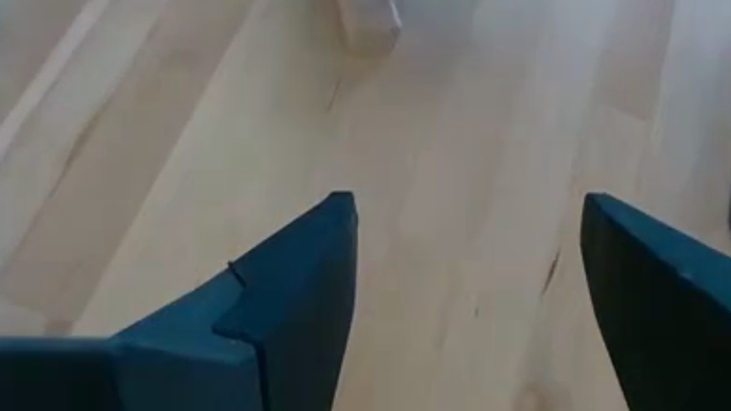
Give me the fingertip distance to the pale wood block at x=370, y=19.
29.9 centimeters.

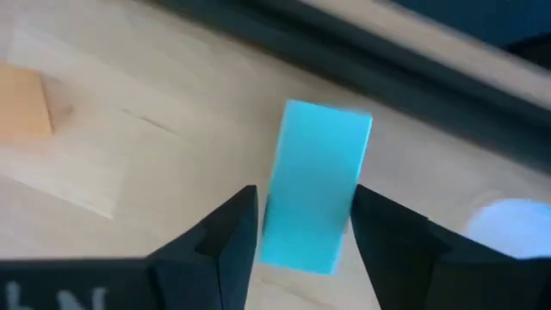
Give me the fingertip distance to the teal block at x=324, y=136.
2.9 centimeters.

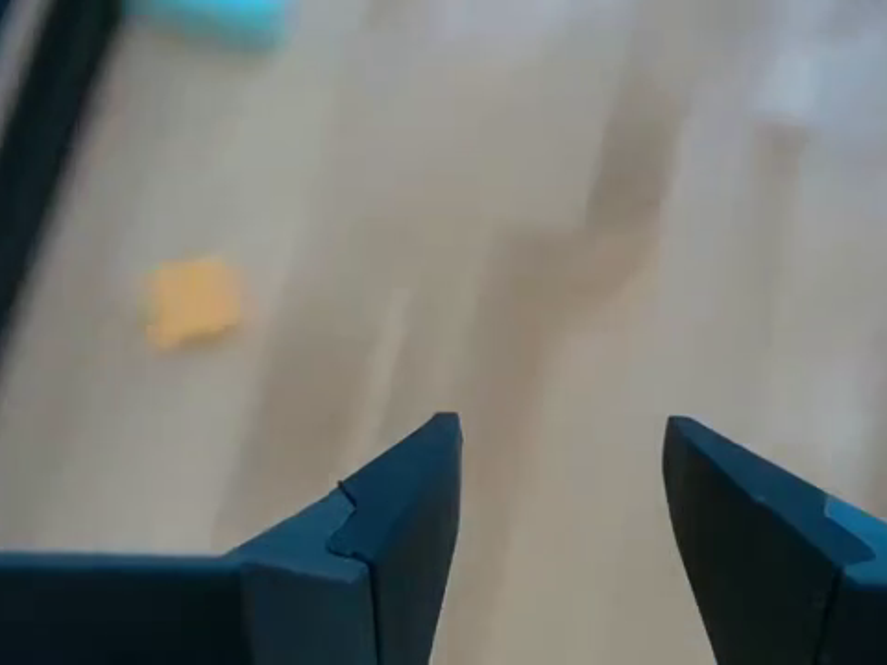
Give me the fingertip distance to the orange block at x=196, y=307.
20.9 centimeters.

